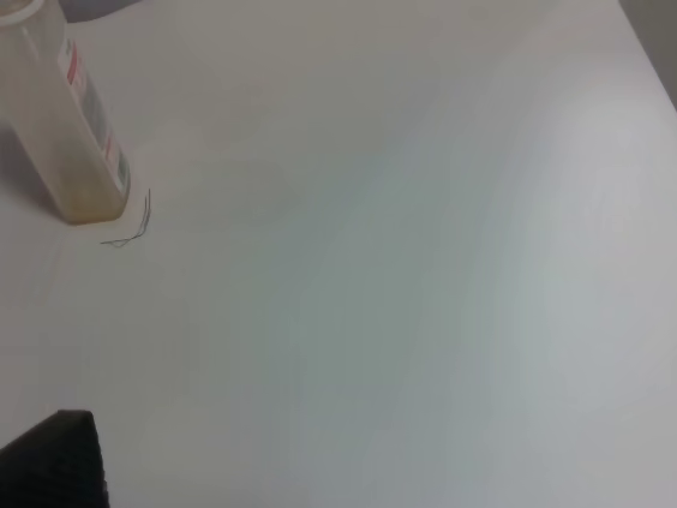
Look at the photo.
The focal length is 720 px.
(1) Gripper needs to face the bottle located at (x=49, y=99). What's the shift across and up/down? Tell me briefly.
Solution: Correction is 0.184 m to the left and 0.020 m up.
(2) how far forward along the gripper's pointing direction is the bottle located at (x=49, y=99) relative to the finger tips
Tell me briefly.
Solution: 0.309 m ahead.
